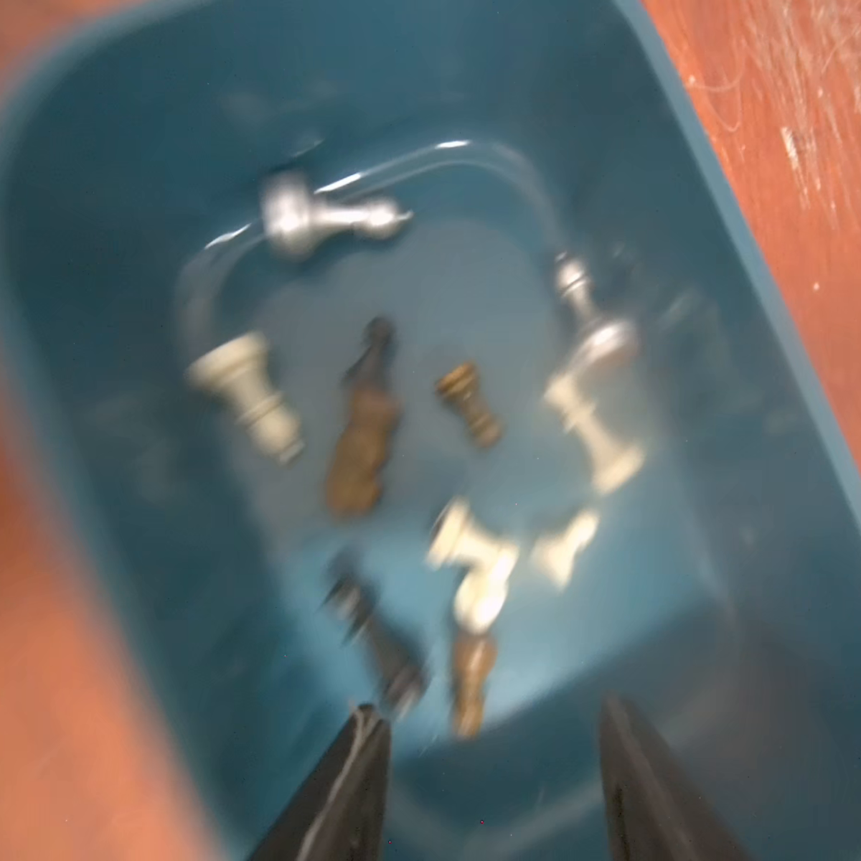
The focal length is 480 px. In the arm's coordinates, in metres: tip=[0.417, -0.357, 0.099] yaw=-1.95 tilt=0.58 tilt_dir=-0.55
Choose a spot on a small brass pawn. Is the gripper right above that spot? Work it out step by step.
Small brass pawn: at (459, 387)
Spot straight below the gripper: (478, 609)
Offset right in the image ~ -0.008 m
Offset up in the image ~ 0.073 m
Image right, in the arm's axes = (cos(yaw), sin(yaw)) = (cos(-1.95), sin(-1.95)) = (-0.370, -0.929)
Image up, in the arm's axes = (-sin(yaw), cos(yaw)) = (0.929, -0.370)
Move = offset right * image right + offset up * image up = -0.008 * (-0.370, -0.929) + 0.073 * (0.929, -0.370) = (0.071, -0.020) m
Goal = tip + move = (0.417, -0.357) + (0.071, -0.020) = (0.488, -0.377) m
Distance to move = sqrt(0.071**2 + (-0.020)**2) = 0.074 m
Lined up (within 0.02 m)? 0.074 >= 0.02, so no
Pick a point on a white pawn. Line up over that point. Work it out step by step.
White pawn: at (229, 372)
Spot straight below the gripper: (478, 609)
Offset right in the image ~ -0.083 m
Offset up in the image ~ 0.076 m
Image right, in the arm's axes = (cos(yaw), sin(yaw)) = (cos(-1.95), sin(-1.95)) = (-0.370, -0.929)
Image up, in the arm's axes = (-sin(yaw), cos(yaw)) = (0.929, -0.370)
Move = offset right * image right + offset up * image up = -0.083 * (-0.370, -0.929) + 0.076 * (0.929, -0.370) = (0.101, 0.049) m
Goal = tip + move = (0.417, -0.357) + (0.101, 0.049) = (0.518, -0.308) m
Distance to move = sqrt(0.101**2 + 0.049**2) = 0.112 m
Lined up before moving (within 0.02 m)? 0.112 >= 0.02, so no
